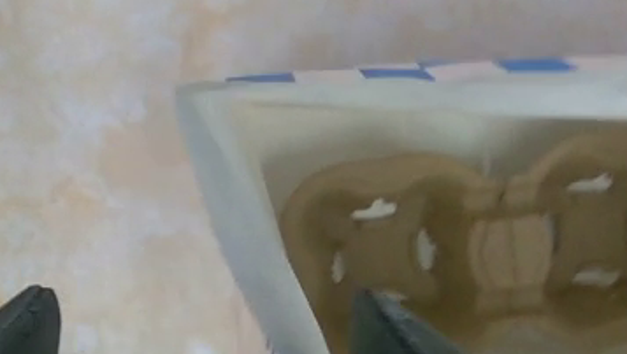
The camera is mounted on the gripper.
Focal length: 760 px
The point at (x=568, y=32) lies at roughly 0.416 meters from the camera.
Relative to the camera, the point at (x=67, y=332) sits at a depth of 0.403 meters.
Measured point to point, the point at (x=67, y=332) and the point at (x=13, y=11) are 0.179 meters apart.
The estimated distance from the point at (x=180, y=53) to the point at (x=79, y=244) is 0.117 meters.
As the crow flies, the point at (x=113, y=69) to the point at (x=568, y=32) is 0.238 meters.
